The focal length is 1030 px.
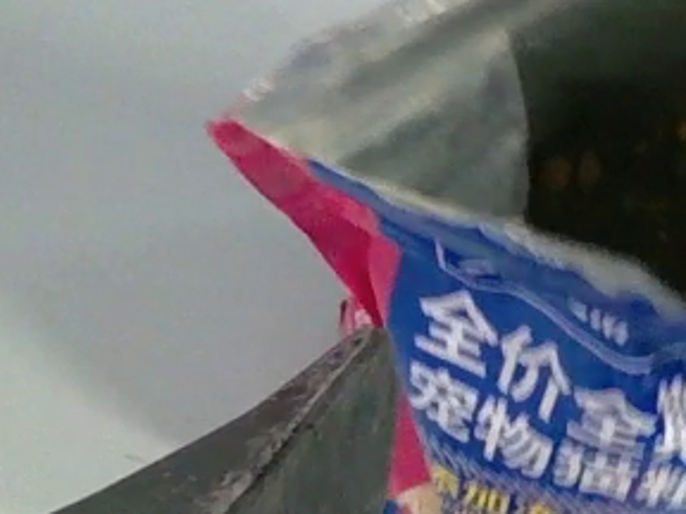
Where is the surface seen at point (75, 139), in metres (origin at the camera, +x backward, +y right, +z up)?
(-0.535, -0.125, 0.057)

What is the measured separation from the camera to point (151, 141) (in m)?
0.53

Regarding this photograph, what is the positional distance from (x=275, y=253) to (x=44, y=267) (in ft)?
0.34

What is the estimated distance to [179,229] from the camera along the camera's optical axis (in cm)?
51.1

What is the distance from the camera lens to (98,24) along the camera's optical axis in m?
0.56

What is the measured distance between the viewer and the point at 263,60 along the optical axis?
0.54m

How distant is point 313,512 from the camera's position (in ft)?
0.35

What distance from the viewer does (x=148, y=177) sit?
524mm

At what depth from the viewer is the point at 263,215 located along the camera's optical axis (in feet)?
1.68

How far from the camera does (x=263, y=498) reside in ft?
0.30

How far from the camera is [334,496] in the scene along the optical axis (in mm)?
116

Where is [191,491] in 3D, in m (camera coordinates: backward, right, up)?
(-0.095, -0.012, -0.020)

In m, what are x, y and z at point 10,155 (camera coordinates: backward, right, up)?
(-0.534, -0.153, 0.049)

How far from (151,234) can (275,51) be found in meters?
0.12
